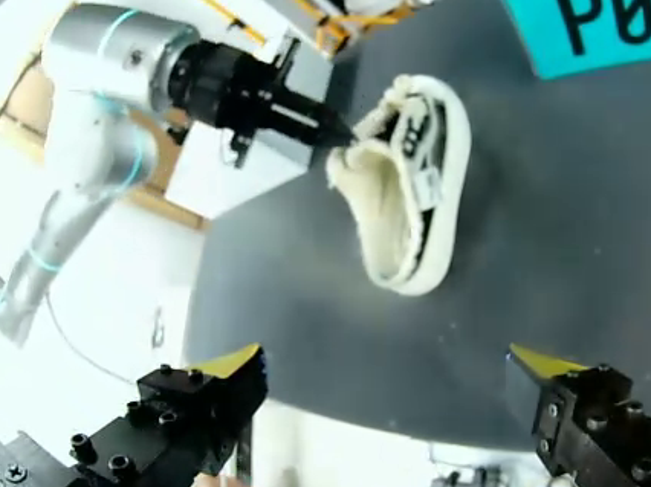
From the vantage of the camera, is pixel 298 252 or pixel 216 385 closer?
pixel 216 385

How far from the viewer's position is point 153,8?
1403 mm

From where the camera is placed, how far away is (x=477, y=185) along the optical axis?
29.8cm

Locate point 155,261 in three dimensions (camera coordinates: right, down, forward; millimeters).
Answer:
(-840, 88, 1430)

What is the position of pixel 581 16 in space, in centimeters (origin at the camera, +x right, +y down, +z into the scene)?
(22.4, -21.8, 17.3)

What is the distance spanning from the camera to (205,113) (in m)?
0.22

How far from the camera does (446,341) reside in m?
0.27

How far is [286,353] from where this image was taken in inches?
17.04

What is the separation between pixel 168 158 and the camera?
4.571 ft

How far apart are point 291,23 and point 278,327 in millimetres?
2198

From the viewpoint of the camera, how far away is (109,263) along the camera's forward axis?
127.0 centimetres

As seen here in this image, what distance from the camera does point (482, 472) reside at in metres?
0.65

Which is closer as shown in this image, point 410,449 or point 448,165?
point 448,165

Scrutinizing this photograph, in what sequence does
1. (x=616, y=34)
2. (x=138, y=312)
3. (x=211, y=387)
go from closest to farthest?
(x=211, y=387)
(x=616, y=34)
(x=138, y=312)

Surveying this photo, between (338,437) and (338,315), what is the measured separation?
40.82 inches

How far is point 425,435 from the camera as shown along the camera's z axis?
0.25 meters

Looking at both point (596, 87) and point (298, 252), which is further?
point (298, 252)

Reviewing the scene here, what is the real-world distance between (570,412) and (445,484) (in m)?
0.95

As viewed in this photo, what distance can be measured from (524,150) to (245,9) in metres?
2.29

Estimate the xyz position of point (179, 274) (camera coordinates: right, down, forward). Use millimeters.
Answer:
(-737, 150, 1507)

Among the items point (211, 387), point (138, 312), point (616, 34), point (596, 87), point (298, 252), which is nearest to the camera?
point (211, 387)

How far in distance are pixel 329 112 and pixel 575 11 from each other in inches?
10.38

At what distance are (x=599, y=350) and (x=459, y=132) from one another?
0.836ft
